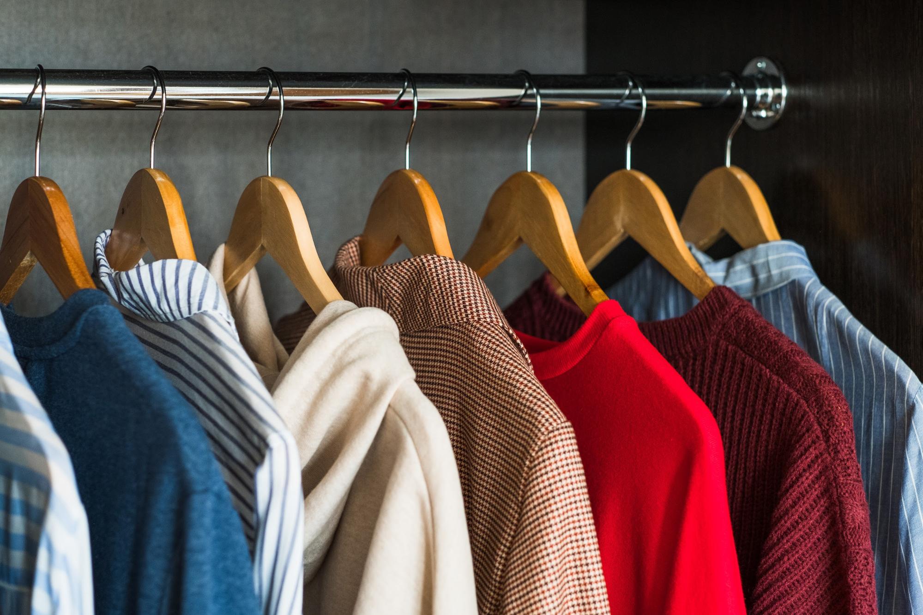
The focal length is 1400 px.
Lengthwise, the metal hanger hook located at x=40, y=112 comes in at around 0.082 m.
